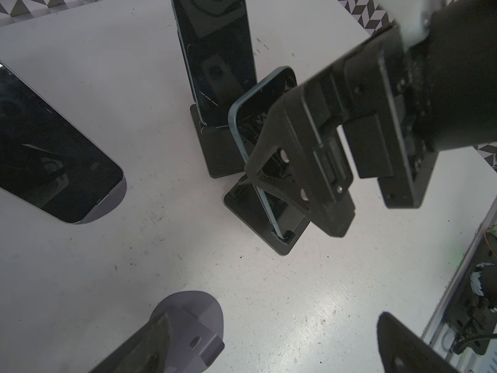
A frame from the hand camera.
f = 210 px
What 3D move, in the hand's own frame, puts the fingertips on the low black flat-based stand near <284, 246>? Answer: 0.028 m to the right; 0.096 m down; 0.169 m forward
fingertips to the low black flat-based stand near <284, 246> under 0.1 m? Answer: no
